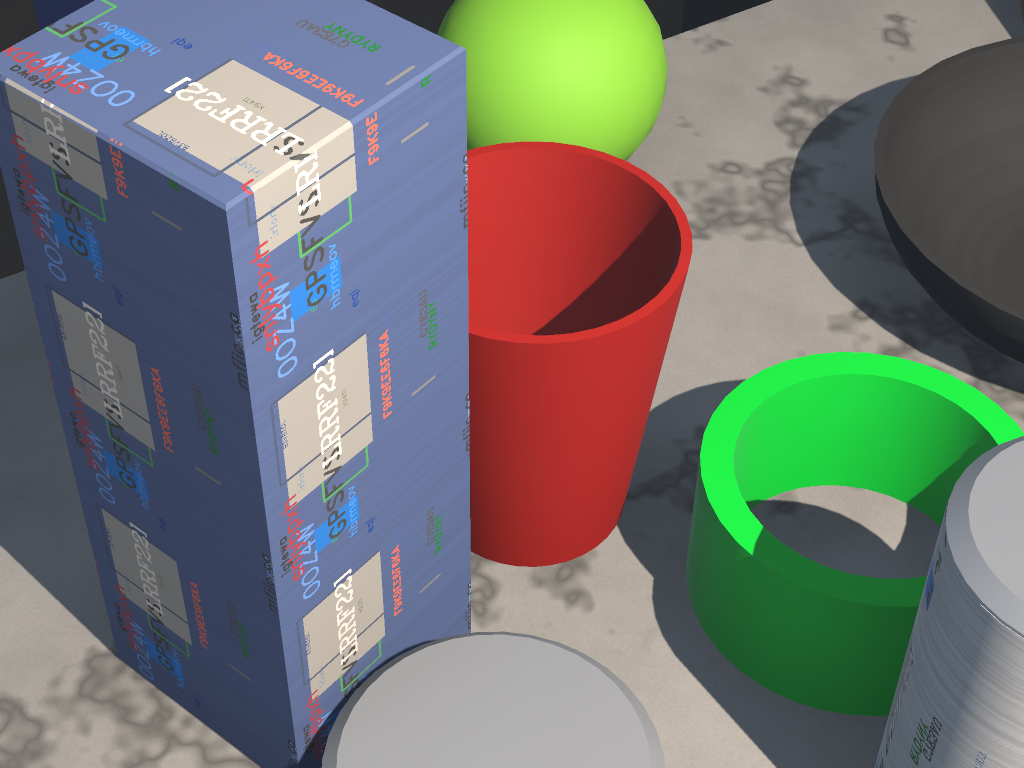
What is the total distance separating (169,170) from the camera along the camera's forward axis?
13.21 inches

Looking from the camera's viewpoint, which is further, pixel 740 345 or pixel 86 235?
pixel 740 345

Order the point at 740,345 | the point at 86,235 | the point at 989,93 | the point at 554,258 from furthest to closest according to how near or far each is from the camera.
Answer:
1. the point at 989,93
2. the point at 740,345
3. the point at 554,258
4. the point at 86,235

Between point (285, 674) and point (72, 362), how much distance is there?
0.090 m

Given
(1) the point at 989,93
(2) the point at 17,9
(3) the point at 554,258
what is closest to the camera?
(3) the point at 554,258

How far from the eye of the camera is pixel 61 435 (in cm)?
56.1

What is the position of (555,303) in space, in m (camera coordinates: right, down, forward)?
(0.013, -0.024, 0.533)

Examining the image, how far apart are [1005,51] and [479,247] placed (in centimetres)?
23.4

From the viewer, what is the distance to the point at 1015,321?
0.535 m

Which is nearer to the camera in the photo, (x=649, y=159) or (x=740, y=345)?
(x=740, y=345)

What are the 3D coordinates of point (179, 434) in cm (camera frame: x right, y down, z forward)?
(-7.3, 1.1, 39.4)

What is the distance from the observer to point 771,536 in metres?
0.471

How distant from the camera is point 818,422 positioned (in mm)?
529

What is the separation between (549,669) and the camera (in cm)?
45.6

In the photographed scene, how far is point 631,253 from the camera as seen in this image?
1.662 feet

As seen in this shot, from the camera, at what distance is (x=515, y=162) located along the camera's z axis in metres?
0.504

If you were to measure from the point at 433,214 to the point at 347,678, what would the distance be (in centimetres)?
13.4

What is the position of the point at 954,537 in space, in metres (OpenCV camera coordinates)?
(0.094, 0.033, 0.378)

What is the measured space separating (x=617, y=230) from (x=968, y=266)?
6.59 inches

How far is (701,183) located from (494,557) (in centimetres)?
19.5

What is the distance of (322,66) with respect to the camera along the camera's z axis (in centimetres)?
36.0

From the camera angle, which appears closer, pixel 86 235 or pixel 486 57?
pixel 86 235

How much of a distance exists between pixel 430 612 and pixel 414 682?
0.028 meters
